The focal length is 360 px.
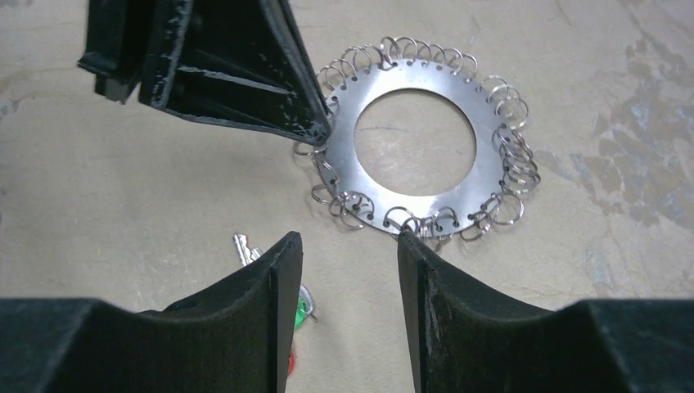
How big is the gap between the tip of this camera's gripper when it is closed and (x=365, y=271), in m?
0.074

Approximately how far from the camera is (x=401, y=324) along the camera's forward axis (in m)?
0.208

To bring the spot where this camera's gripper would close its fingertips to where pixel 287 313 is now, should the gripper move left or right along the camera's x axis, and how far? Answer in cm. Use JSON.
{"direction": "left", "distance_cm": 2.0}

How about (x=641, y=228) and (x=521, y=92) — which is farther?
(x=521, y=92)

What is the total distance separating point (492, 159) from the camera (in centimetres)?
24.7

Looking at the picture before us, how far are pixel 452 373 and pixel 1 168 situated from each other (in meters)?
0.309

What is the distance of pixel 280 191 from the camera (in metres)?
0.235

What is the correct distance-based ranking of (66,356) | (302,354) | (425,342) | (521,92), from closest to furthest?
(66,356) → (425,342) → (302,354) → (521,92)

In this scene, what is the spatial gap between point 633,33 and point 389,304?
1.004 feet

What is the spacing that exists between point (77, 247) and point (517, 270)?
27.4cm

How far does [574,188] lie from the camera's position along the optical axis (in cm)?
24.2

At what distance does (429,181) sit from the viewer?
24.1cm

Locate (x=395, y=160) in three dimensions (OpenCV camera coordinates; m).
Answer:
(0.029, -0.029, 0.245)

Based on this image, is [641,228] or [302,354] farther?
[641,228]

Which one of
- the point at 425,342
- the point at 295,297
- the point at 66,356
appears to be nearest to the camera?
the point at 66,356

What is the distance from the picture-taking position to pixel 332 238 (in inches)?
8.84

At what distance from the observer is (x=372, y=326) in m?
0.207

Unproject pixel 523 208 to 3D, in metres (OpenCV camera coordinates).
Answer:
(0.113, 0.004, 0.236)

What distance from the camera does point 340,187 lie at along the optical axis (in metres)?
0.236

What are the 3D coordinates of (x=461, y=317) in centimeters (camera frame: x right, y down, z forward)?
(1.9, 2.1, 6.4)

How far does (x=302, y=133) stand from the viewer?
0.180 metres

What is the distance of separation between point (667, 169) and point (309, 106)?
0.847ft

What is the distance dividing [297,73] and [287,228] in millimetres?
103

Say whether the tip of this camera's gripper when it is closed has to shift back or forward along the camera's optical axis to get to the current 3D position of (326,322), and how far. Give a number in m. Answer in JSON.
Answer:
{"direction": "forward", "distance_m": 0.057}

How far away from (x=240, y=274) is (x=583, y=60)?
314mm

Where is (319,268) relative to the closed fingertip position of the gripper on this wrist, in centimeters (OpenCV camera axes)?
(-1.9, 2.5, 6.8)

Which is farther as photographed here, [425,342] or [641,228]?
[641,228]
